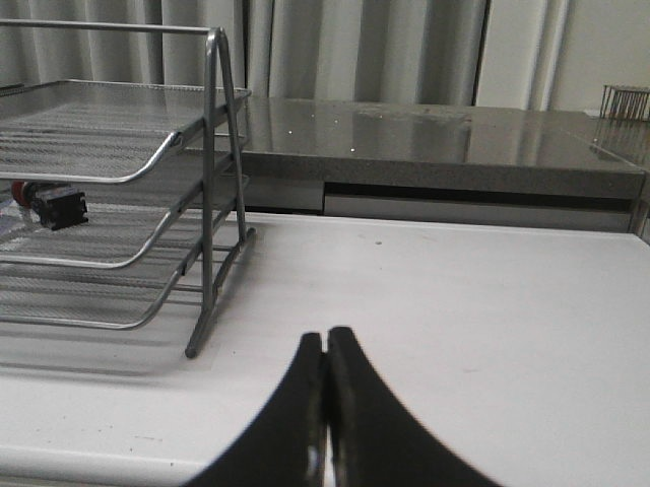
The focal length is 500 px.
Taking depth into account, the spot at (x=524, y=334) and the spot at (x=612, y=95) are ninety centimetres apart.
The estimated depth of the spot at (x=453, y=295) from the camera is fifty-five centimetres.
The spot at (x=453, y=295) and the spot at (x=516, y=311) are seven centimetres apart.
Along the camera's viewing axis, the spot at (x=516, y=311) is fifty-three centimetres out.
Along the camera's viewing axis, the spot at (x=546, y=250) is sixty-seven centimetres out.
The z-distance from the camera to the spot at (x=612, y=95) is one hundred fourteen centimetres.
The depth of the spot at (x=595, y=192) exceeds that of the spot at (x=363, y=315) by twenty centimetres.
The spot at (x=546, y=250) lies at a distance from the spot at (x=363, y=315) of about thirty-one centimetres.
